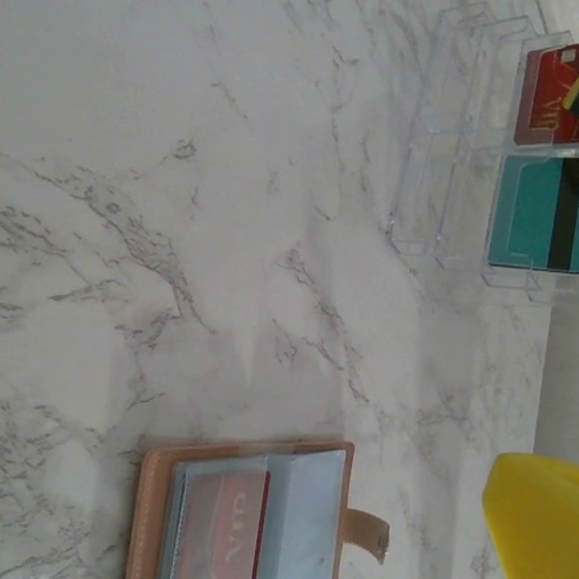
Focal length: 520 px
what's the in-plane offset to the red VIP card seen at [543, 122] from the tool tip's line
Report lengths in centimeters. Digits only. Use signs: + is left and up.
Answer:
(-21.7, 1.4)
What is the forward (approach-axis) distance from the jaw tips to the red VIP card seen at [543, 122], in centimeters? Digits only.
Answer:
30.9
